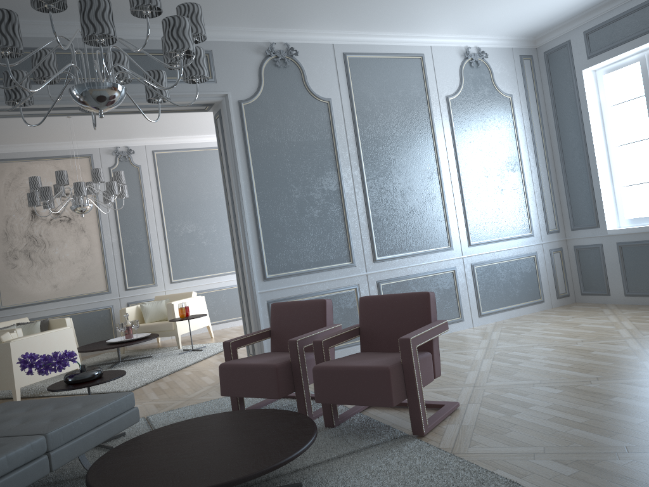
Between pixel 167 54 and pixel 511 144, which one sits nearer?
pixel 167 54

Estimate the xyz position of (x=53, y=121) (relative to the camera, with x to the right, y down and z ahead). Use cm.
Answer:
(-300, -124, 622)

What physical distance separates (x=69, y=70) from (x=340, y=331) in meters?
1.86

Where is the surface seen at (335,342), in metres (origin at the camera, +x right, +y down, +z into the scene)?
(0.06, 0.58, 3.00)

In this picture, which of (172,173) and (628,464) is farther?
(172,173)

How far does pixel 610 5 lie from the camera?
16.4 ft

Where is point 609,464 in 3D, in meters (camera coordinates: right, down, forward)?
(1.04, 0.85, 2.06)

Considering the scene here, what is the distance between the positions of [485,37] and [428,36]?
68 cm

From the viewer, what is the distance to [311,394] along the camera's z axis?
11.7 ft

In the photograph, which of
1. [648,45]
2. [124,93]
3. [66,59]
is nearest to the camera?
[124,93]

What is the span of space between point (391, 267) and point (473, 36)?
2404mm

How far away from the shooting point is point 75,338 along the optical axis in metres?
6.57

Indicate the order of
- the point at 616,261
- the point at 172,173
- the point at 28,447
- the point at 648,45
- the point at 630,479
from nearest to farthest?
the point at 630,479 → the point at 28,447 → the point at 648,45 → the point at 616,261 → the point at 172,173

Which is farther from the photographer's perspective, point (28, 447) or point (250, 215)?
point (250, 215)

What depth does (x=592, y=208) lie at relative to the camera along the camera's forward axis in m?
5.46

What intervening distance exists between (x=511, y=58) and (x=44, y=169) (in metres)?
5.73

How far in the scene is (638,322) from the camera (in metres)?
4.40

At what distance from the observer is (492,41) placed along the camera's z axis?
18.3 ft

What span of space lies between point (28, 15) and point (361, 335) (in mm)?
3031

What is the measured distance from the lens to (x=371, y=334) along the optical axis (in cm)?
313

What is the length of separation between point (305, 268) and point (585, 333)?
2219mm

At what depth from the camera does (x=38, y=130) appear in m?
6.49

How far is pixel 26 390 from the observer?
525 cm
